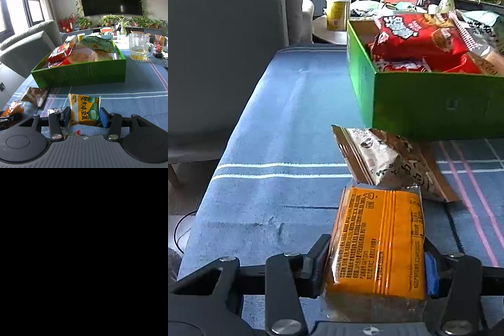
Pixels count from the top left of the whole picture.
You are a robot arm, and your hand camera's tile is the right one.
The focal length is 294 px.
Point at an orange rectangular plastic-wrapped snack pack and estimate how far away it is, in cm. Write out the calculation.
Pixel: (380, 240)
Edges: (331, 238), (423, 246)
Size in the image = sqrt((423 - 331)^2 + (246 - 238)^2) = 92 px
Actual size: about 4.1 cm
Depth = focal length * actual size / size in the image = 294 * 4.1 / 92 = 13.1 cm
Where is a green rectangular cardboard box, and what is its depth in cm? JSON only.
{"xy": [473, 108], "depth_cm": 25.6}
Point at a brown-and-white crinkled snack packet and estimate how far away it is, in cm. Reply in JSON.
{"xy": [391, 159], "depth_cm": 18.6}
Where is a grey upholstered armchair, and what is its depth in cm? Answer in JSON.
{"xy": [176, 42], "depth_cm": 44.4}
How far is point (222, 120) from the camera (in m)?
0.729
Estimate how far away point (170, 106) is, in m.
0.618
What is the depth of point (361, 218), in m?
0.136
